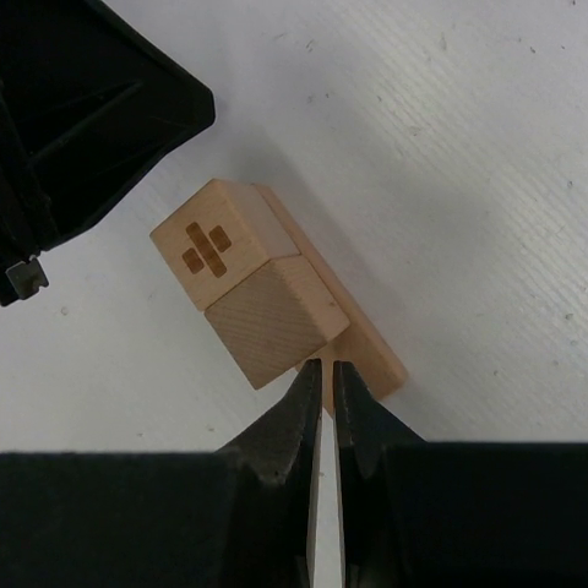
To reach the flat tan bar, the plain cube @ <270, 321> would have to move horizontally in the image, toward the right.
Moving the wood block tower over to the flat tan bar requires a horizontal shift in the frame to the right.
